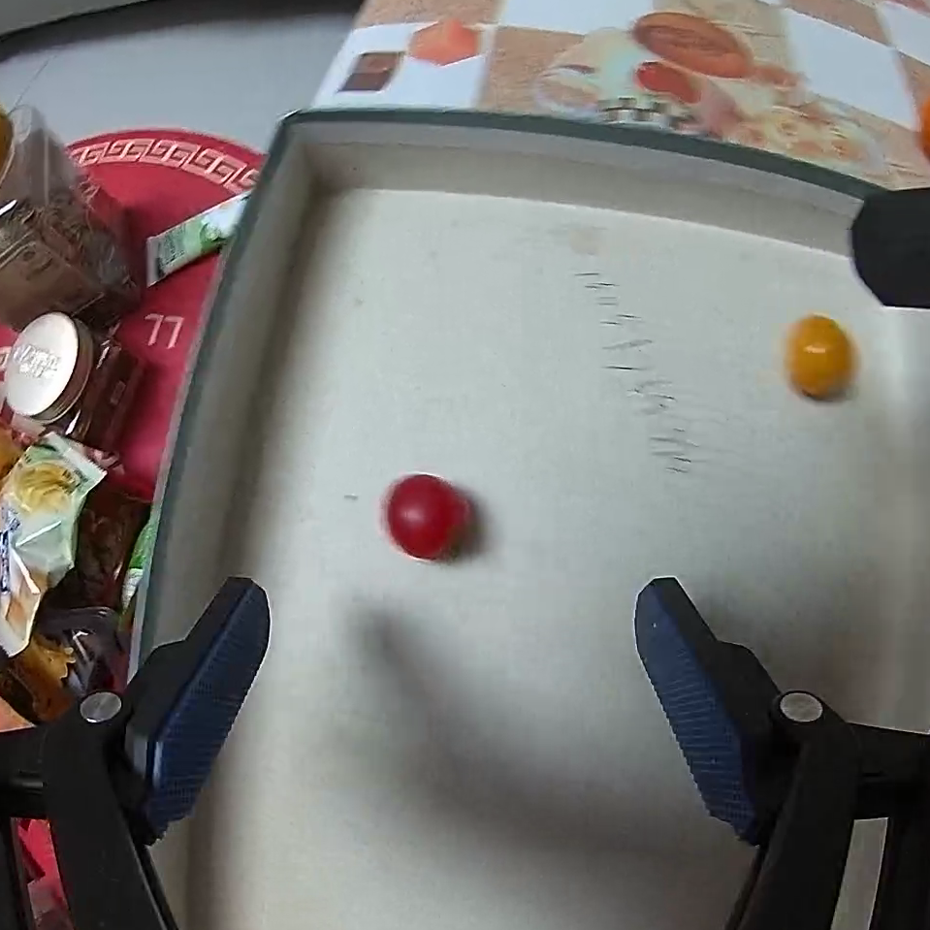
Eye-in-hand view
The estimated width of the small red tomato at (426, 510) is 2.0 cm.
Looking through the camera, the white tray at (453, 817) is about 13.5 cm away.
